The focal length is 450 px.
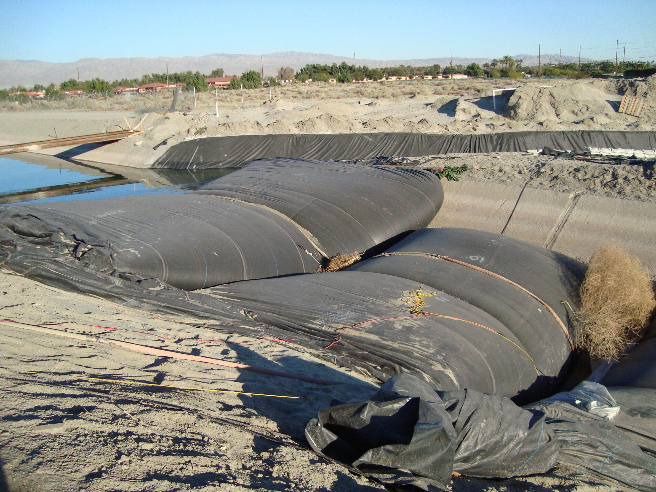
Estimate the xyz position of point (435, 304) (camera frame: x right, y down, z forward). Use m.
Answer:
(1.04, 0.56, 4.39)

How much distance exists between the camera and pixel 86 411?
2.22 meters

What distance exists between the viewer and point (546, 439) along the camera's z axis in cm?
244

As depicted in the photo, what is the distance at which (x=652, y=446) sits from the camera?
2932mm

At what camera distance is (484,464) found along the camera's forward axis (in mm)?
2289

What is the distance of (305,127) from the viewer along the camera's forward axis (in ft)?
61.0

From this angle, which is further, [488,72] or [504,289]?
[488,72]

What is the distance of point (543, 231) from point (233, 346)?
21.9 feet

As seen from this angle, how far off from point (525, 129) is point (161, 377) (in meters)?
16.5

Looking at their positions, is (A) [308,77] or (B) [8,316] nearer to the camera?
(B) [8,316]

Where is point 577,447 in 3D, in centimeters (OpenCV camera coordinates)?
(141, 114, 257)

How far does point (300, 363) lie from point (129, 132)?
64.3 feet

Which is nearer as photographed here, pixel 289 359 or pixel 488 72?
pixel 289 359

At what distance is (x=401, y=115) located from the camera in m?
20.2

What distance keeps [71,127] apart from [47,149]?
4802 mm

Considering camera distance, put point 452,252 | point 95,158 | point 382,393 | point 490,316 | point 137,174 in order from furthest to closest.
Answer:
point 95,158 → point 137,174 → point 452,252 → point 490,316 → point 382,393

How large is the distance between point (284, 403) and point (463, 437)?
108 cm

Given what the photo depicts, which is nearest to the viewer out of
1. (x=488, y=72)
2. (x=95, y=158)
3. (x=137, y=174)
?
(x=137, y=174)

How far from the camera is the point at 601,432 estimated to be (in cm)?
271

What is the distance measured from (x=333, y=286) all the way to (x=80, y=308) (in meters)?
2.27

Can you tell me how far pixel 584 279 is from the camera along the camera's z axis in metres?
5.45

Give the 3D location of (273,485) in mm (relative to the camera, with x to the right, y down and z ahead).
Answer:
(-243, 1064, 2016)

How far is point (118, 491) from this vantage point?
1769mm
